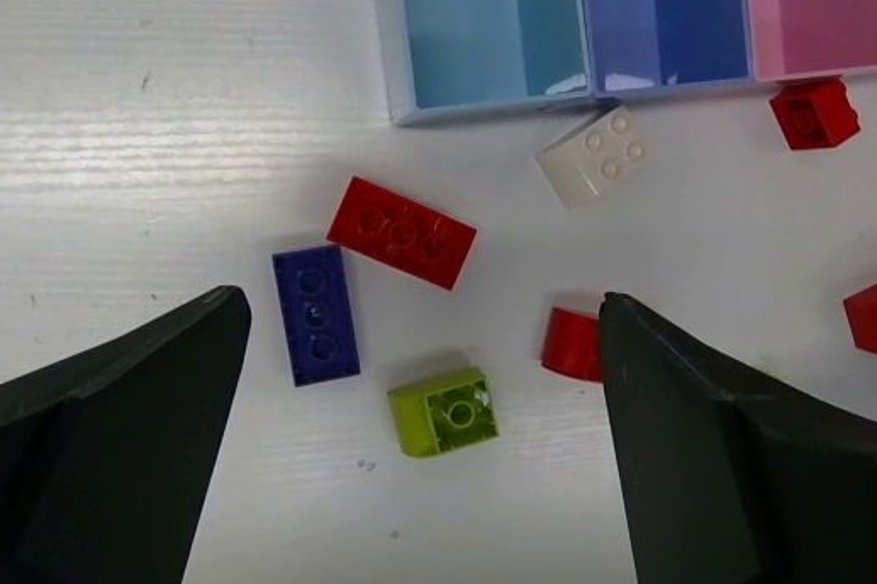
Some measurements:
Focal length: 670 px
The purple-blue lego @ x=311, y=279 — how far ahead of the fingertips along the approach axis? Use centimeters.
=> 10 cm
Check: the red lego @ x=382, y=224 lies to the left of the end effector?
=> yes
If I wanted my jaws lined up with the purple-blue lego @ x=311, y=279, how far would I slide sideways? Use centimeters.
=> left by 6 cm
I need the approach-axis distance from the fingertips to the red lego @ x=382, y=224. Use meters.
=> 0.11 m
